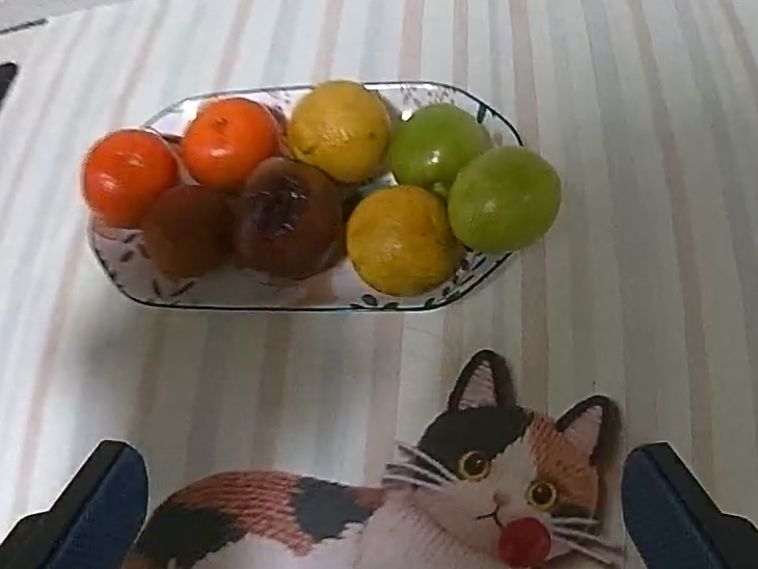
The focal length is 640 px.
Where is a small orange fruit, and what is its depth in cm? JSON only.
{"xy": [233, 136], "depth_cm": 37.1}
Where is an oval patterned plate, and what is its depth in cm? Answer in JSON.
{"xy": [336, 291], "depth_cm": 36.0}
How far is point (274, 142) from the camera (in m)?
0.384
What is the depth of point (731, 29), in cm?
43.2
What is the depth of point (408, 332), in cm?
36.0
